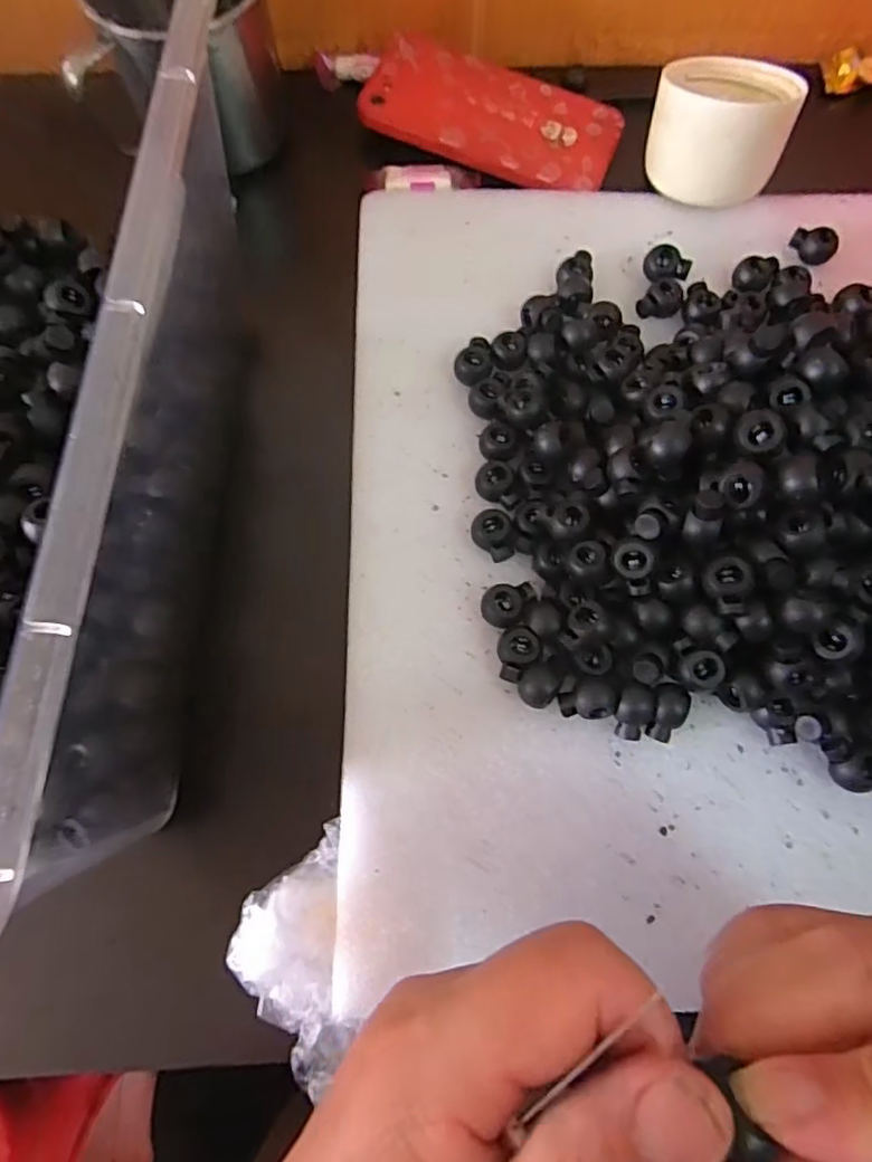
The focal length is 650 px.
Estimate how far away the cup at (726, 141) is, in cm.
32.9
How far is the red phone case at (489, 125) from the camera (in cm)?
35.6
